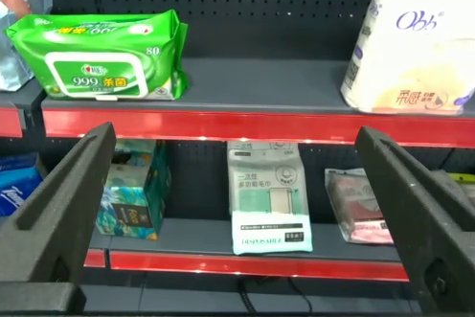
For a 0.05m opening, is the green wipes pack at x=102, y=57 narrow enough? nope
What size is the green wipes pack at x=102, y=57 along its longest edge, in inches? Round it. 7in
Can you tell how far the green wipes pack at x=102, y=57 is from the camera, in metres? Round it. 0.36m
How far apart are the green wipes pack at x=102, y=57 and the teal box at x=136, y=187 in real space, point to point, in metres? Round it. 0.28m
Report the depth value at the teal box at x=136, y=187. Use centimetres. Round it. 58cm
